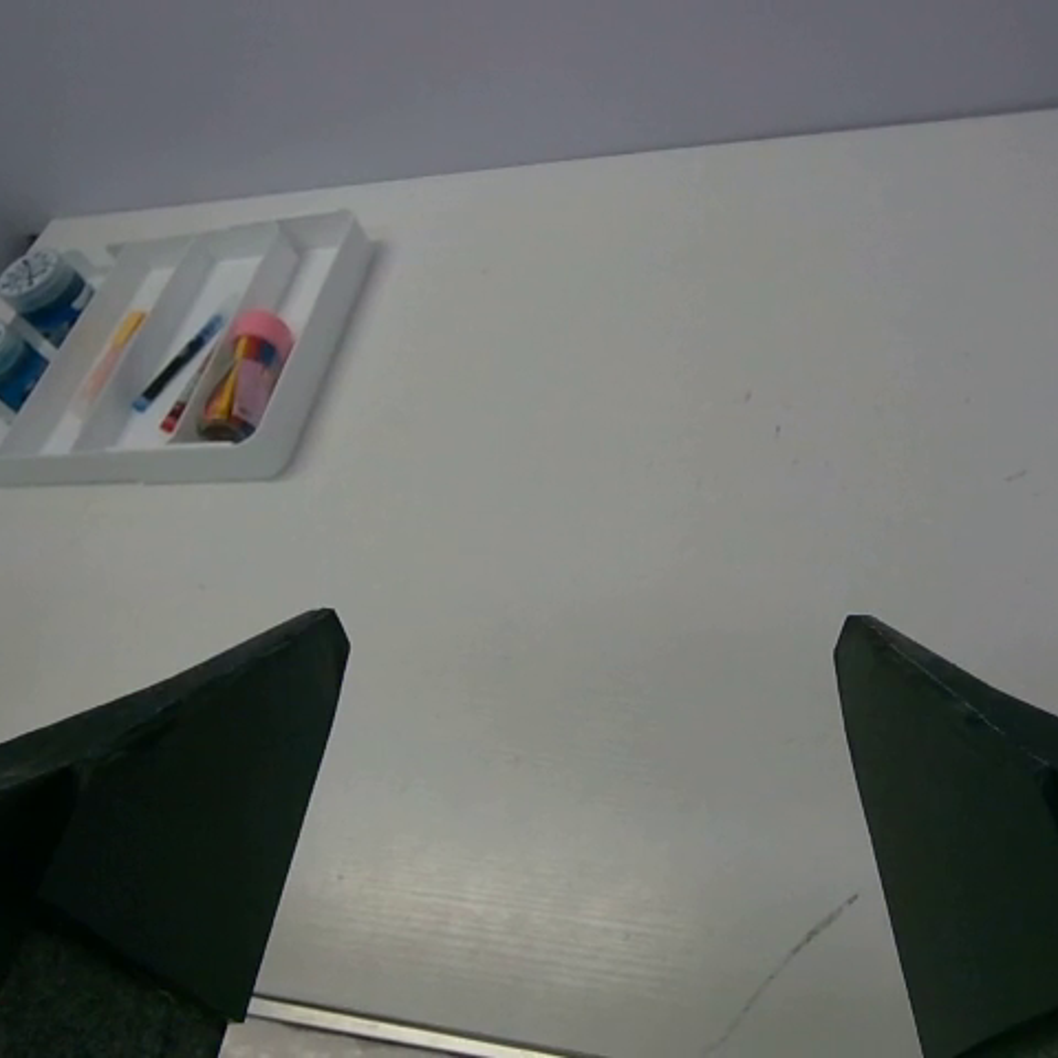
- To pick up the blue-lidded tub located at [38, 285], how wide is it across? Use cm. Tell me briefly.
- Best guess: 7.2 centimetres.
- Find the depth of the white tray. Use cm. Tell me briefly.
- Somewhere near 79.5 centimetres.
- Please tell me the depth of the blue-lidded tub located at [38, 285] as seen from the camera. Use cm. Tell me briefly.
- Roughly 75.3 centimetres.
